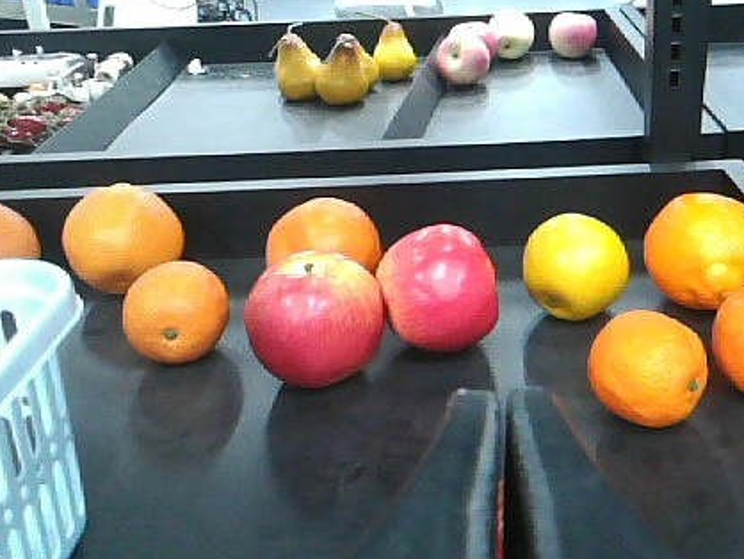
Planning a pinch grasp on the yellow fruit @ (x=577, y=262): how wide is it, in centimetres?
8.2 cm

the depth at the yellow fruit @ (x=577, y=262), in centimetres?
66.6 cm

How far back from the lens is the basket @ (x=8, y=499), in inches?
15.8 in

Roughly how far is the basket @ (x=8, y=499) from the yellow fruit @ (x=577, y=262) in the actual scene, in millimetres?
399 mm

